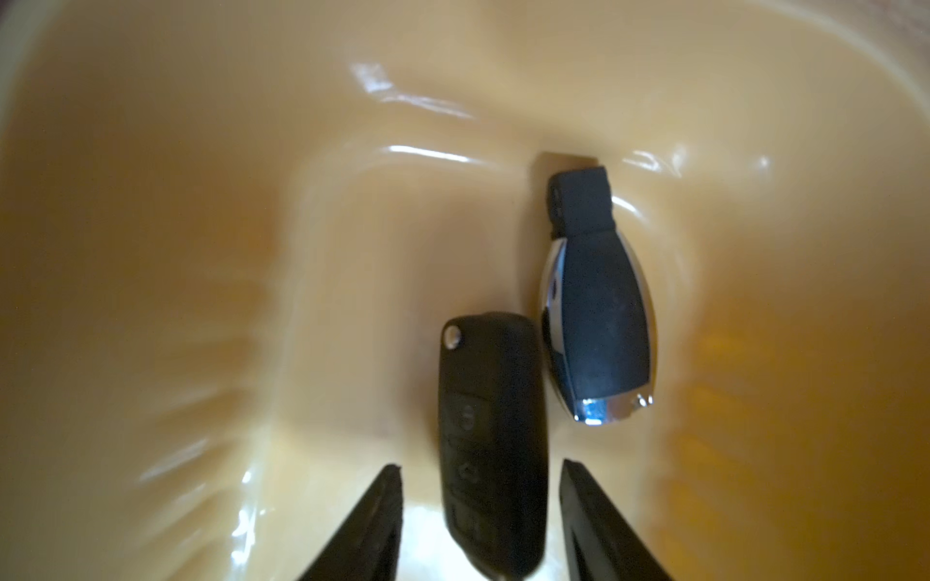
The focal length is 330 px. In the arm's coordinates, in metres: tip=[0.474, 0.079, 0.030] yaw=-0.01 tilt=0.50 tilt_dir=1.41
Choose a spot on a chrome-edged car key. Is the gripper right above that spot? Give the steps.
Chrome-edged car key: pixel (599, 321)
Spot straight below the gripper: (476, 478)
Offset right in the image ≈ 0.038 m
Offset up in the image ≈ 0.042 m
Image right, in the arm's axes = (cos(yaw), sin(yaw)) = (cos(-0.01), sin(-0.01)) = (1.000, -0.010)
Image up, in the arm's axes = (-sin(yaw), cos(yaw)) = (0.010, 1.000)
Move = offset right × image right + offset up × image up = 0.038 × (1.000, -0.010) + 0.042 × (0.010, 1.000) = (0.038, 0.042) m
Goal = tip + move = (0.474, 0.079) + (0.038, 0.042) = (0.512, 0.121) m
Length of the move = √(0.038² + 0.042²) = 0.057 m
Lined up (within 0.02 m)? 0.057 ≥ 0.02, so no
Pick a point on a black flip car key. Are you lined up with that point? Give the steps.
Black flip car key: pixel (490, 427)
Spot straight below the gripper: (476, 478)
Offset right in the image ≈ 0.003 m
Offset up in the image ≈ 0.018 m
Image right, in the arm's axes = (cos(yaw), sin(yaw)) = (cos(-0.01), sin(-0.01)) = (1.000, -0.010)
Image up, in the arm's axes = (-sin(yaw), cos(yaw)) = (0.010, 1.000)
Move = offset right × image right + offset up × image up = 0.003 × (1.000, -0.010) + 0.018 × (0.010, 1.000) = (0.003, 0.018) m
Goal = tip + move = (0.474, 0.079) + (0.003, 0.018) = (0.477, 0.097) m
Length of the move = √(0.003² + 0.018²) = 0.018 m
Lined up (within 0.02 m)? 0.018 < 0.02, so yes
